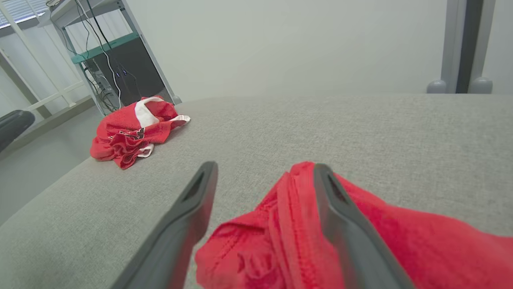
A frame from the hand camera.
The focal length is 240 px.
* **the garment at (135, 127) size along longest axis:** 5.8 inches
